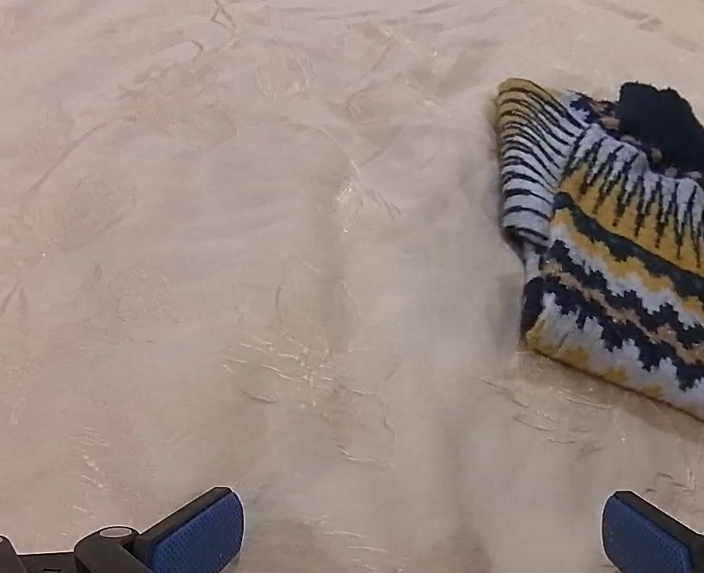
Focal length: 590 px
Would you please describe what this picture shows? A knitted garment with a yellow, black and white pattern lies on a wrinkled cream-coloured surface, with two blue-padded gripper fingers at the bottom edge.
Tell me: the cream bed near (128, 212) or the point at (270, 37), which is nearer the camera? the cream bed near (128, 212)
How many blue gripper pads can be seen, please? Two
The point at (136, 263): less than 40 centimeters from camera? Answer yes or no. yes
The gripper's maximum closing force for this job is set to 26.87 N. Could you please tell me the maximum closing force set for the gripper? 26.87 N
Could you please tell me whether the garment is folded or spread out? Folded
